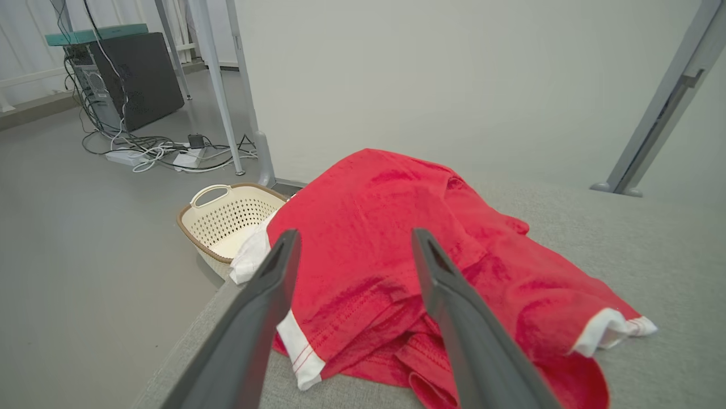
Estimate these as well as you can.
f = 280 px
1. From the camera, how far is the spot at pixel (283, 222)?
24.8 centimeters
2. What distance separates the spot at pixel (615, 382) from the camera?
17.2 centimeters
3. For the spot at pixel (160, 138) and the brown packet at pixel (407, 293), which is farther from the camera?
I'd need a view that shows the brown packet, and this one doesn't.
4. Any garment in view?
yes
